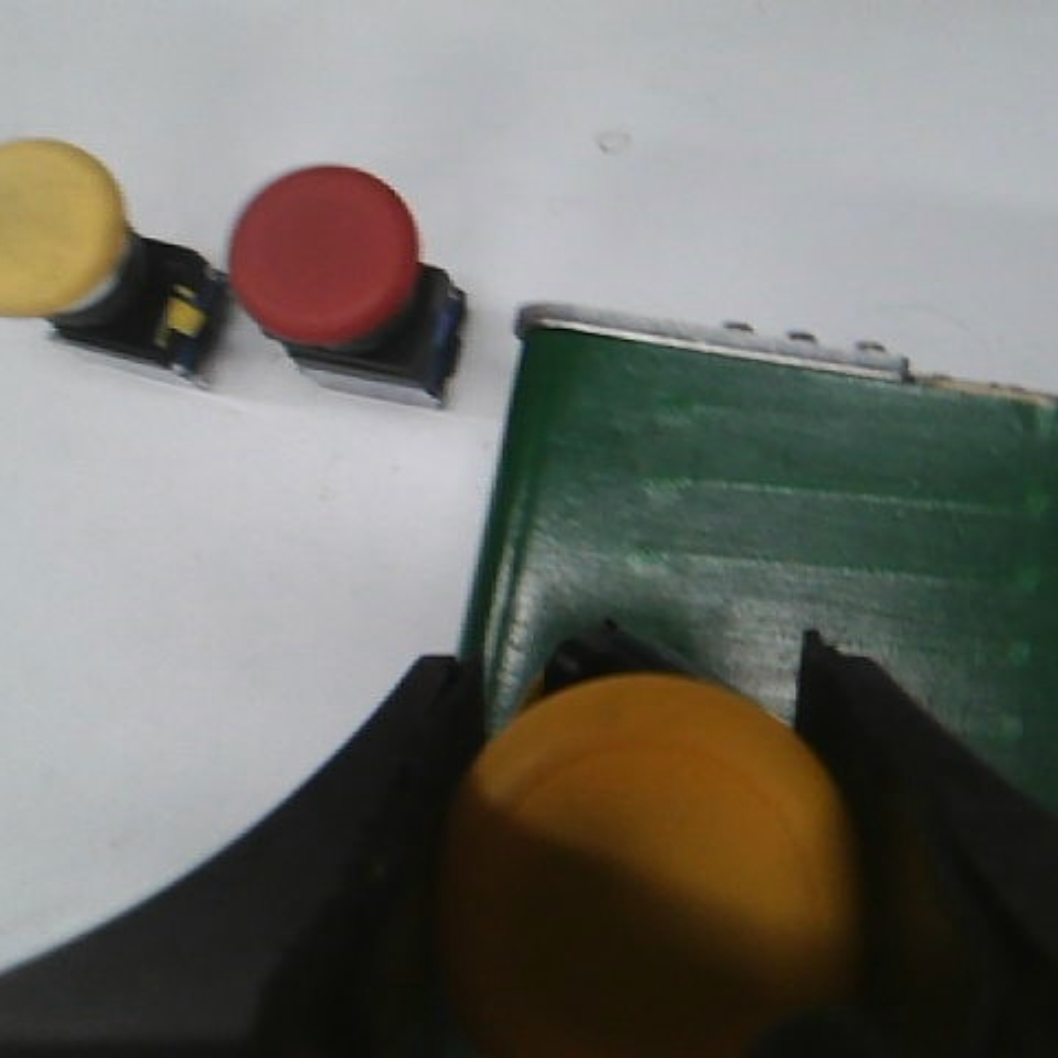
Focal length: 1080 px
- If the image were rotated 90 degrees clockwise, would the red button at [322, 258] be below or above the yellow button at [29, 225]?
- below
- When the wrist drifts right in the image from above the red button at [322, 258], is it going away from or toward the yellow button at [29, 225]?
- away from
